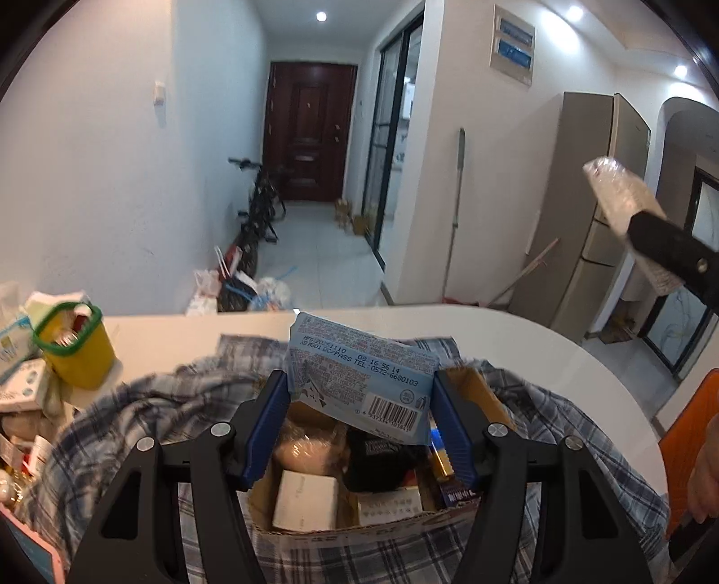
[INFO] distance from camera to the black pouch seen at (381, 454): 7.9 inches.
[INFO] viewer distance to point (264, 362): 13.8 inches.
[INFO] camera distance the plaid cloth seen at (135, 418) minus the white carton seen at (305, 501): 1.6 inches.
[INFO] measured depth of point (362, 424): 4.2 inches.
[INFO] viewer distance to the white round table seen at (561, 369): 16.0 inches.
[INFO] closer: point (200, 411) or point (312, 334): Point (312, 334).
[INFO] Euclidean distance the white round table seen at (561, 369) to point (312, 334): 19.8 inches.
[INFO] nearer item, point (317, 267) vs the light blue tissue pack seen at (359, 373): The light blue tissue pack seen at (359, 373).
